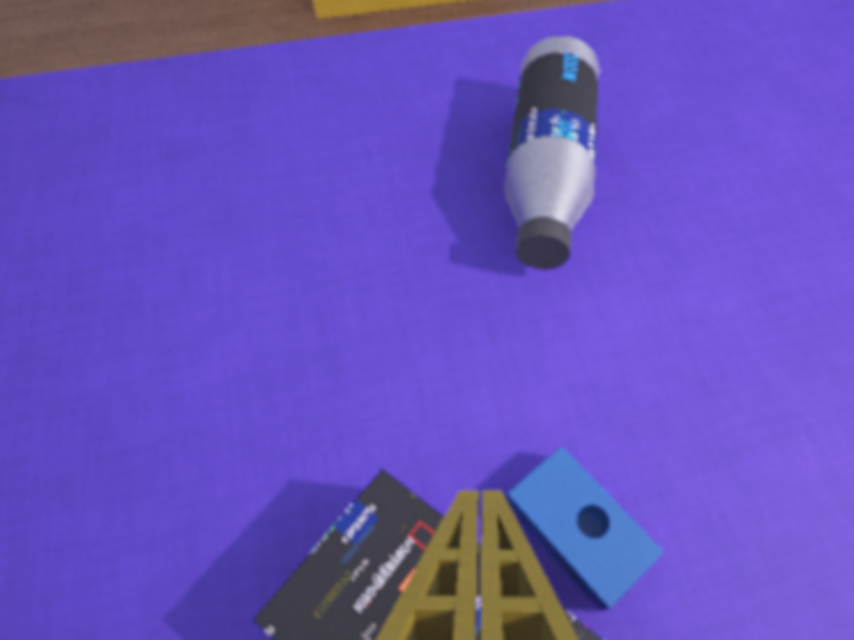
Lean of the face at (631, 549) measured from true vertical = 90 deg
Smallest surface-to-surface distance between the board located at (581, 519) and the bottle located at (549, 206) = 10.6 centimetres
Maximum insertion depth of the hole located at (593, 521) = 1.5 centimetres
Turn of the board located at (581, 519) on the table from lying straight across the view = 51 deg
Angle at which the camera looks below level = 59 deg
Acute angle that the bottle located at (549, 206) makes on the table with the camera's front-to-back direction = 13 deg
